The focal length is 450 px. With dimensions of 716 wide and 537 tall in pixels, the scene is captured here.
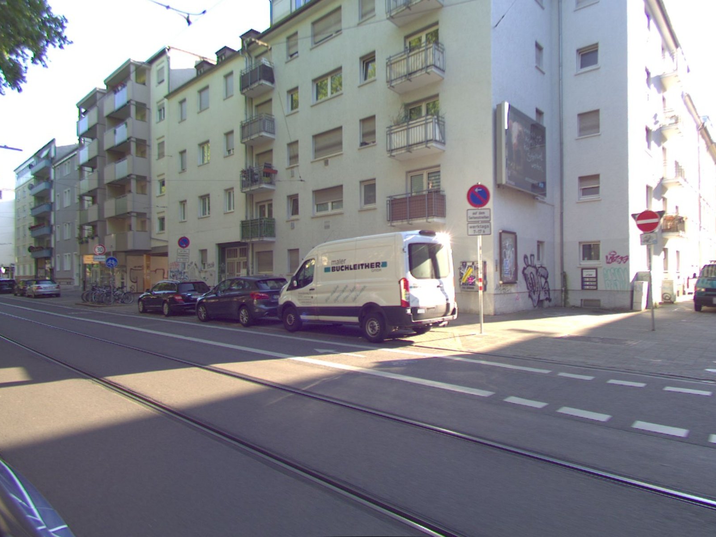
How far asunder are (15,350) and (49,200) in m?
61.4

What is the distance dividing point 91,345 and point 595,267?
58.7ft

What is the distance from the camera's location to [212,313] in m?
15.8

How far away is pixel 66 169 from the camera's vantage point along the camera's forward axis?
50661mm

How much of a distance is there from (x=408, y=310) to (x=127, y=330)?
30.2 ft

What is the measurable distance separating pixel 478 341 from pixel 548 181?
11.5 m

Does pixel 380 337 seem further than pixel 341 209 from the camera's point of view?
No

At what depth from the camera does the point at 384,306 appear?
10.1 meters

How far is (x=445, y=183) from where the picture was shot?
54.5 feet

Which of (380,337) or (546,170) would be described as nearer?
(380,337)

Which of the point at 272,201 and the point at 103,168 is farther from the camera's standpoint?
the point at 103,168

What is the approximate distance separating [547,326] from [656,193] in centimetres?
1385

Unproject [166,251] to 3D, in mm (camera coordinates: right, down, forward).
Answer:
(-14098, -1242, 33538)

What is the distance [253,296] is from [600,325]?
10.5 meters

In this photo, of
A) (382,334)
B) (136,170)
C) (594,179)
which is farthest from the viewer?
(136,170)

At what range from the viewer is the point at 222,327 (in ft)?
49.4

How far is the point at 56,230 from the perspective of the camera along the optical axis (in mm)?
53587

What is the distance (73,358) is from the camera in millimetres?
8641

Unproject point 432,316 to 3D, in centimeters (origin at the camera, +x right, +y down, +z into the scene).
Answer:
(167, 105, 996)

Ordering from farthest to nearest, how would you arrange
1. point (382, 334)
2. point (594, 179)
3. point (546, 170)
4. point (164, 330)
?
point (546, 170), point (594, 179), point (164, 330), point (382, 334)

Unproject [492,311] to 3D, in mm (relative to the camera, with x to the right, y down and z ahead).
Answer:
(4652, 1447, 15310)

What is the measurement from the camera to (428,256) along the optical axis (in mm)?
11459

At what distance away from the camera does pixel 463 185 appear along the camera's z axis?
16.1 meters
